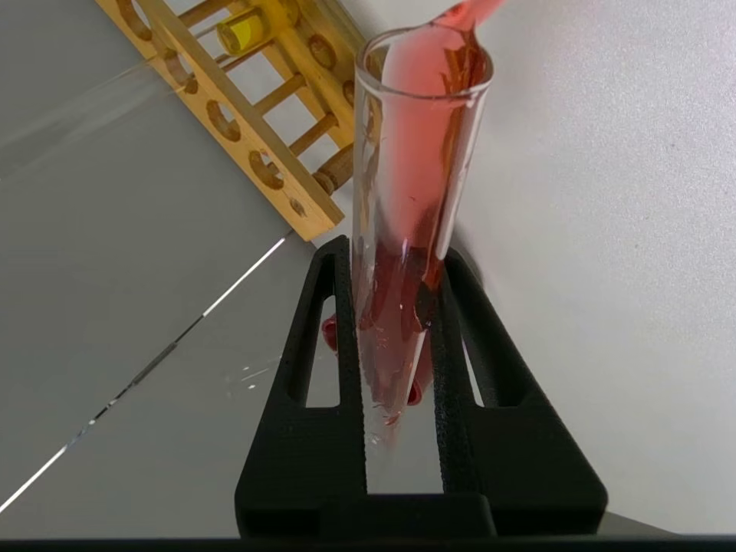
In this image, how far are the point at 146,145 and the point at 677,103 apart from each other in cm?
37.8

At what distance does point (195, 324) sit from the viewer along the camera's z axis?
0.418 meters

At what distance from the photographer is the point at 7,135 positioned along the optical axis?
1.182ft

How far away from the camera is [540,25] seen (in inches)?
7.87

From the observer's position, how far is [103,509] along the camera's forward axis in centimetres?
37.2

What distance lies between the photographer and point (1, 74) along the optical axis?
1.185ft

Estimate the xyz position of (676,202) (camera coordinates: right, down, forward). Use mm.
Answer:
(133, -32, 218)

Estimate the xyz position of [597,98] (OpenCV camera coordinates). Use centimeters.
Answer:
(9.4, -7.3, 20.7)

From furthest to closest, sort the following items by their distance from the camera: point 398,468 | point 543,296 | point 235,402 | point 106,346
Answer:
point 398,468
point 235,402
point 106,346
point 543,296

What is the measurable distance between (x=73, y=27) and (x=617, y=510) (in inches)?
24.84

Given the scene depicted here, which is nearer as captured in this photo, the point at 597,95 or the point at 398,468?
the point at 597,95

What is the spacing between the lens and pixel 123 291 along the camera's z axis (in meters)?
0.392

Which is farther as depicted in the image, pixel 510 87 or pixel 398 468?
pixel 398 468

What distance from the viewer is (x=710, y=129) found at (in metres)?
0.189

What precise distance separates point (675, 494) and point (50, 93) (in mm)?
573

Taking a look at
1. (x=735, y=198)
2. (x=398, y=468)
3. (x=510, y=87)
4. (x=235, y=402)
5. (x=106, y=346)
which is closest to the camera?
(x=735, y=198)

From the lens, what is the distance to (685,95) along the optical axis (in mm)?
186

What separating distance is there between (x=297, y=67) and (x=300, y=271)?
8.73 inches

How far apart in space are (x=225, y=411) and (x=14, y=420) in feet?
0.509

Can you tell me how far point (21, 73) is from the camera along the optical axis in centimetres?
36.8

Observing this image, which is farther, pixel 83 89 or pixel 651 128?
pixel 83 89

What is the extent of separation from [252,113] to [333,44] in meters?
0.068

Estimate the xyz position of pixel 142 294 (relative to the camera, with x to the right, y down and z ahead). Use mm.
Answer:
(-186, 15, 399)
